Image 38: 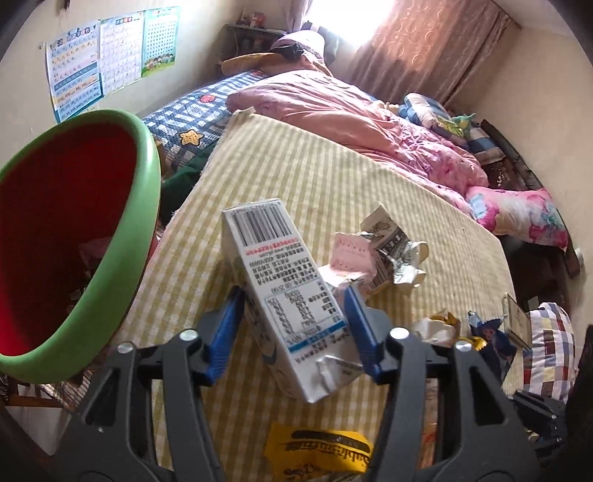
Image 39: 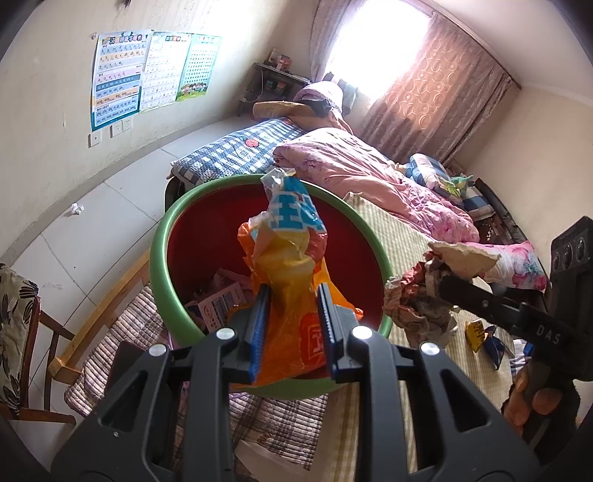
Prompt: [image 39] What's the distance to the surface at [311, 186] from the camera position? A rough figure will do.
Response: 28 cm

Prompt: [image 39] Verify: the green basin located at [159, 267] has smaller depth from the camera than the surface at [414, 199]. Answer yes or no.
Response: Yes

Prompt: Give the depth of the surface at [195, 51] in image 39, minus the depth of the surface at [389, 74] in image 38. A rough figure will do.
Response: -76 cm

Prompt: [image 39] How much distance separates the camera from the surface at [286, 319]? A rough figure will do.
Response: 11 cm

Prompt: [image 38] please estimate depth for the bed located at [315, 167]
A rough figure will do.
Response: 25 cm

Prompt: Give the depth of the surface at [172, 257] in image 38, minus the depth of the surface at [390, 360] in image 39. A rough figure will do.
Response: 8 cm

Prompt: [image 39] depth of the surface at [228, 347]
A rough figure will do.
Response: 7 cm

